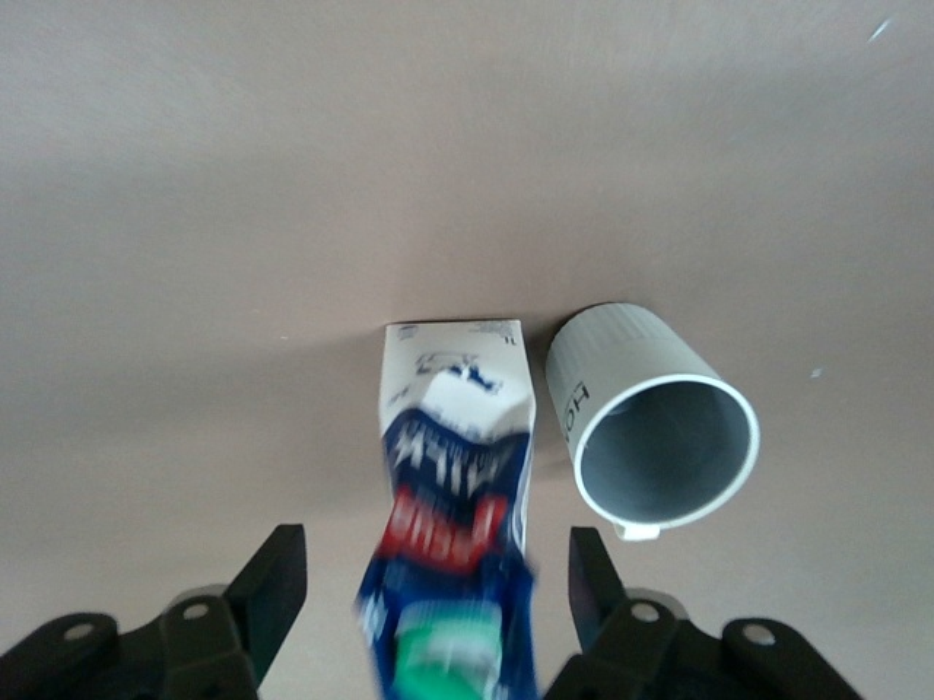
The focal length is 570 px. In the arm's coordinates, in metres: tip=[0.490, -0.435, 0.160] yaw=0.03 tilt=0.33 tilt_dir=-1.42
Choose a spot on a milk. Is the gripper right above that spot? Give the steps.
Milk: pixel (450, 511)
Going straight down, the gripper lands at: (436, 569)
Gap right in the picture ≈ 0.004 m
Gap up in the picture ≈ 0.010 m
Picture right, in the arm's axes = (cos(yaw), sin(yaw)) = (cos(0.03), sin(0.03)) = (1.000, 0.030)
Picture up, in the arm's axes = (-sin(yaw), cos(yaw)) = (-0.030, 1.000)
Move = gap right × picture right + gap up × picture up = 0.004 × (1.000, 0.030) + 0.010 × (-0.030, 1.000) = (0.004, 0.010) m
Goal = tip + move = (0.490, -0.435) + (0.004, 0.010) = (0.494, -0.425) m
Length of the move = √(0.004² + 0.010²) = 0.011 m
Lined up (within 0.02 m)? 0.011 < 0.02, so yes
